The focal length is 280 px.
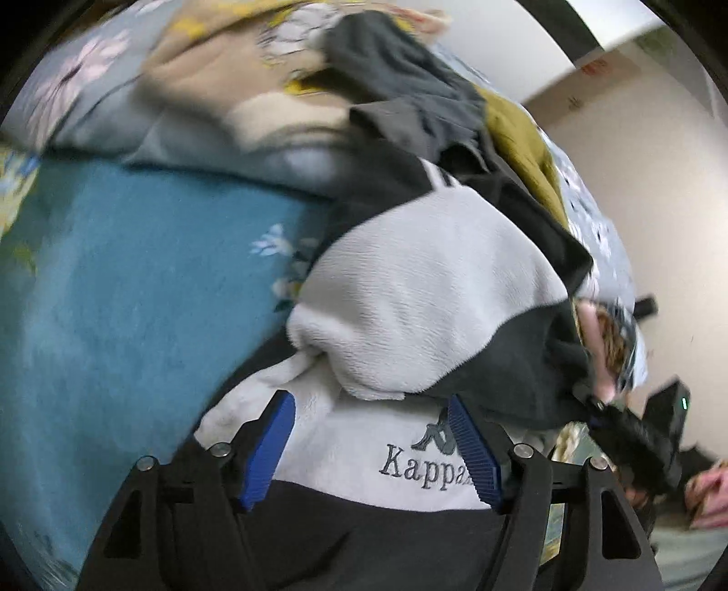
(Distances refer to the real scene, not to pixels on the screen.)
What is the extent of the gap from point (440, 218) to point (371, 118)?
103 mm

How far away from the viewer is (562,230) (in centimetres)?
23.2

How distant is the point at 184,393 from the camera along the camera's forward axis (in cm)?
15.2

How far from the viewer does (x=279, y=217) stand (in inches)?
8.71

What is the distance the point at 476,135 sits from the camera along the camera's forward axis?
276 millimetres

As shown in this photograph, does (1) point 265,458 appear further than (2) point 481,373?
No

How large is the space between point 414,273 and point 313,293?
6.7 centimetres

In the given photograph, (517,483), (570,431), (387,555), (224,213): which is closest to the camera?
(517,483)

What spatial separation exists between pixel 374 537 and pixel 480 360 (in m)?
0.155

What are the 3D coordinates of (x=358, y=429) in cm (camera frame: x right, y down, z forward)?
(-0.8, 8.1, 19.7)

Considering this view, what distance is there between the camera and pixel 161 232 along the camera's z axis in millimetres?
164

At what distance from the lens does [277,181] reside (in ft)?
0.679

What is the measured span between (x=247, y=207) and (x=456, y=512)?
0.322 metres

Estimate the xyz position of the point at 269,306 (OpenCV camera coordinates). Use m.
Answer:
(-0.074, -0.010, 0.199)

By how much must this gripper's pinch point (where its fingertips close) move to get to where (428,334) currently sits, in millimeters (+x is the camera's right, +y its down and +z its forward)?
(39, -25, 49)

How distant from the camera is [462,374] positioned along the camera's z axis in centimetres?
19.4

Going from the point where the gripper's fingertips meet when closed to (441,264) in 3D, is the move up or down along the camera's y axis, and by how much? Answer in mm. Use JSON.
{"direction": "up", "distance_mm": 72}

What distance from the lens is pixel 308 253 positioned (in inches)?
8.93

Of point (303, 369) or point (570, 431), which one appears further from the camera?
point (570, 431)

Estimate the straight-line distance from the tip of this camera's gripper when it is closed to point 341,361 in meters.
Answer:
0.043

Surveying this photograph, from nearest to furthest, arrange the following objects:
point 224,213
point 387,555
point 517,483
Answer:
point 517,483 < point 387,555 < point 224,213

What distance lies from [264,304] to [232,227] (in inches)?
2.76

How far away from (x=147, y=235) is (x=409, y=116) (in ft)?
0.788

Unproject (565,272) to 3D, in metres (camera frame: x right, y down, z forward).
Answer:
(0.211, -0.051, 0.244)

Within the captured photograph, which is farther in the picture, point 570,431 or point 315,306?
point 570,431

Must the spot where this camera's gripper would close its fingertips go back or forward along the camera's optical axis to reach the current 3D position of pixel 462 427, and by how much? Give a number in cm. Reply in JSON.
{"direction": "back", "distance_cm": 3.5}

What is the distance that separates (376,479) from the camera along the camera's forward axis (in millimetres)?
186
